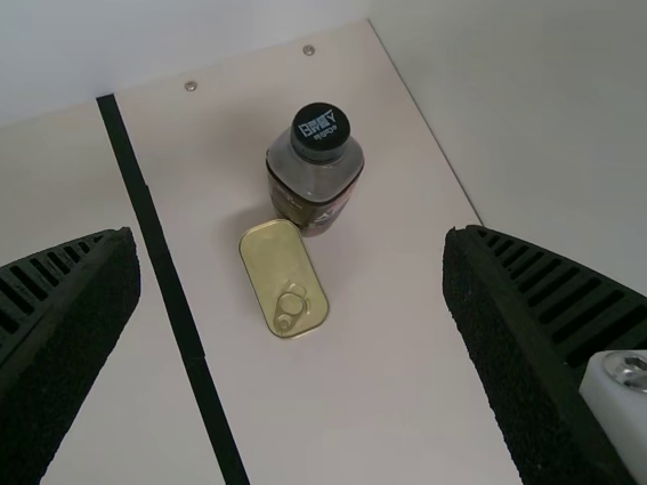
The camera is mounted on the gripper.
Prompt: From where this photo was taken, how far away is the rectangular gold-topped metal tin in m?
Response: 0.377 m

Prompt: Quick one: is the rectangular gold-topped metal tin under 0.04 m wide? Reply YES or NO.
Response: NO

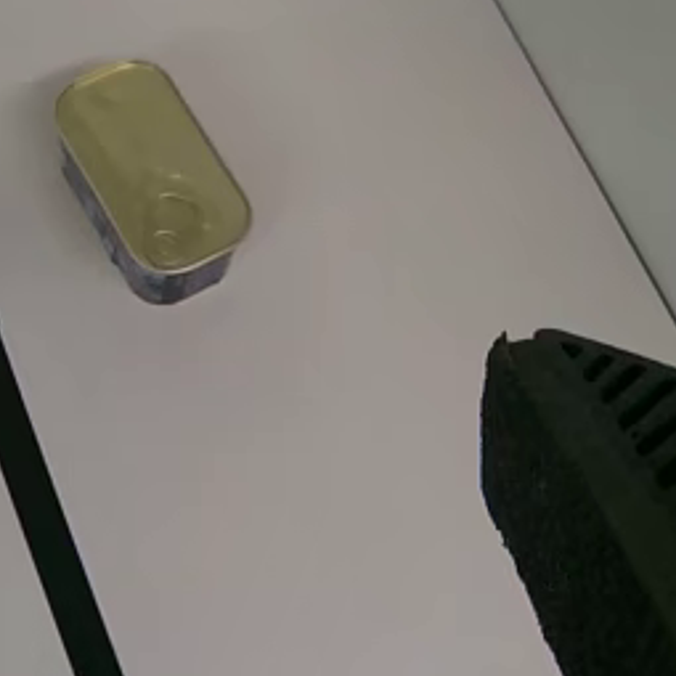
Prompt: From where this photo was taken, how far away is the rectangular gold-topped metal tin in m?
Response: 0.441 m

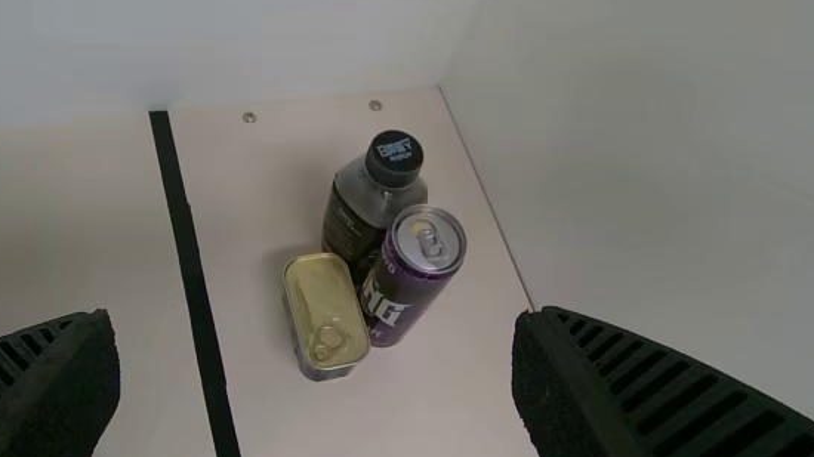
Prompt: From where this photo was taken, how far away is the black cap in m?
Response: 0.410 m

